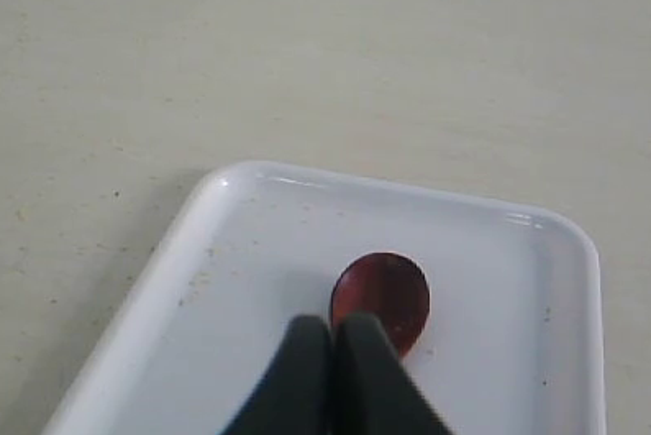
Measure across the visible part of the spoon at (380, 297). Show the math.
Actual span ~ 4.0 cm
Opposite edges: (339, 279), (426, 317)
Span in pixels = sqrt((426 - 339)**2 + (317 - 279)**2) = 95 px
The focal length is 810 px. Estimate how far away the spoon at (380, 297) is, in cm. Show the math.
Depth = focal length * actual span / span in pixels = 810 * 4.0 / 95 = 34.1 cm
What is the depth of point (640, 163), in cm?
44.4
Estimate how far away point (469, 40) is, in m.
0.553
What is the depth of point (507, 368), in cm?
33.0
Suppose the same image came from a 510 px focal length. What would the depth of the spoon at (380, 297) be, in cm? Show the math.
Depth = focal length * actual span / span in pixels = 510 * 4.0 / 95 = 21.5 cm
